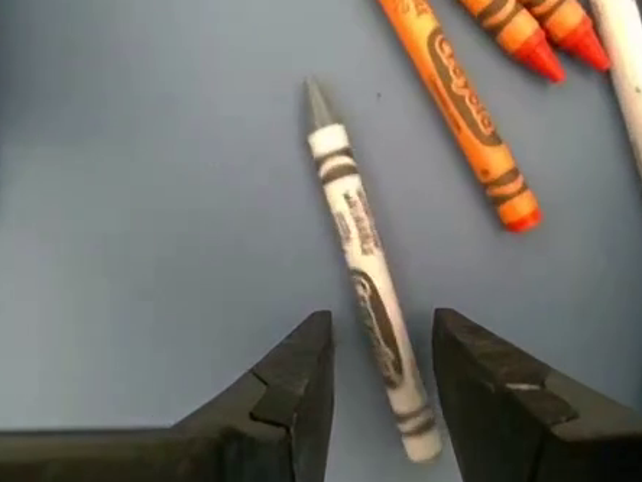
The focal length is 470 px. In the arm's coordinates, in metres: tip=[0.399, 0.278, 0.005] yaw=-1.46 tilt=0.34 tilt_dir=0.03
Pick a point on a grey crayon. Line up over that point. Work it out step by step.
Grey crayon: at (369, 297)
Where the gripper would land: (381, 339)
Offset right in the picture ≈ -0.004 m
Offset up in the picture ≈ 0.010 m
Picture right, in the arm's axes = (cos(yaw), sin(yaw)) = (cos(-1.46), sin(-1.46)) = (0.111, -0.994)
Picture up, in the arm's axes = (-sin(yaw), cos(yaw)) = (0.994, 0.111)
Move = offset right × picture right + offset up × picture up = -0.004 × (0.111, -0.994) + 0.010 × (0.994, 0.111) = (0.009, 0.005) m
Goal = tip + move = (0.399, 0.278) + (0.009, 0.005) = (0.408, 0.283) m
Distance to move = √(0.009² + 0.005²) = 0.010 m
Lined up already (within 0.02 m)? 0.010 < 0.02, so yes
